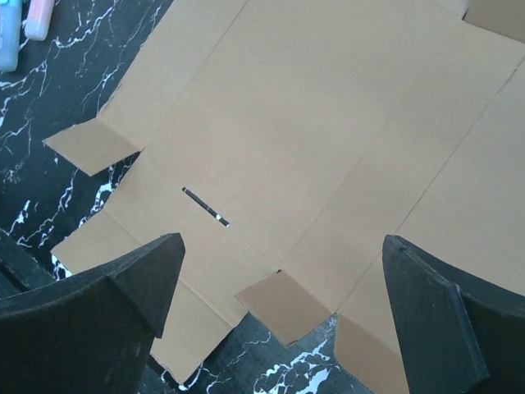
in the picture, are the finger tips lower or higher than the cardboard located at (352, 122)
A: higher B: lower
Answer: B
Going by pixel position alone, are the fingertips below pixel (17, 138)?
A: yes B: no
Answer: A
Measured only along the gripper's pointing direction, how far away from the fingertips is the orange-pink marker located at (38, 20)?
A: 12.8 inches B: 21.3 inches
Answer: A
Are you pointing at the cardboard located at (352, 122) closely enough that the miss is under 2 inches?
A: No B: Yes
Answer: A
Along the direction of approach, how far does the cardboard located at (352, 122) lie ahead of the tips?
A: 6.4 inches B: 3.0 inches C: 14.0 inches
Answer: A
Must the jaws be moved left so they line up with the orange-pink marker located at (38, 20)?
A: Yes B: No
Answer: A
